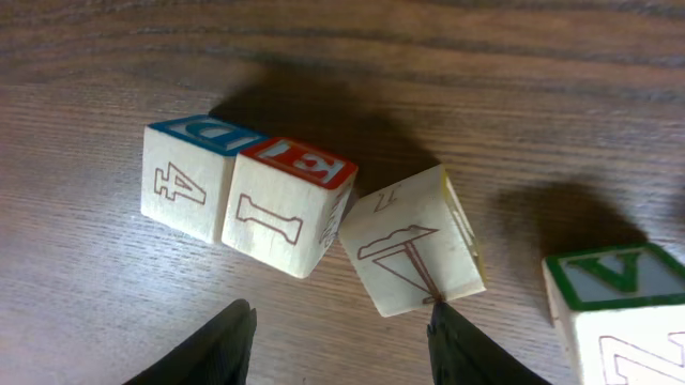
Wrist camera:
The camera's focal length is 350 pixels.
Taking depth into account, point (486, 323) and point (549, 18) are 10.0 cm apart.
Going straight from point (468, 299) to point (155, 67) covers 14.4 cm.
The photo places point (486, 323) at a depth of 12.5 cm.
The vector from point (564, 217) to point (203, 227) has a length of 11.2 cm.
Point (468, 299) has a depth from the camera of 12.4 cm.
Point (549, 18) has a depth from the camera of 9.2 cm.
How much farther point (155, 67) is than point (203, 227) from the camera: 2.3 cm.
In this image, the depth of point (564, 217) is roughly 10.7 cm.
